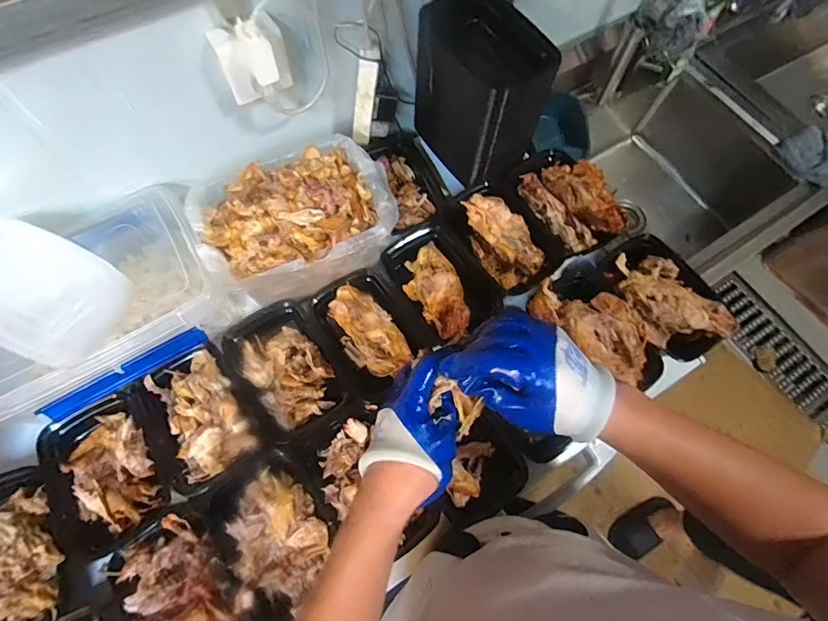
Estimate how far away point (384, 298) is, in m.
0.66
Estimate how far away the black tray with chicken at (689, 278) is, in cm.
67.8
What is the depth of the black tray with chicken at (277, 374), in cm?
66.0
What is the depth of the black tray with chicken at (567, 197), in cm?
74.2
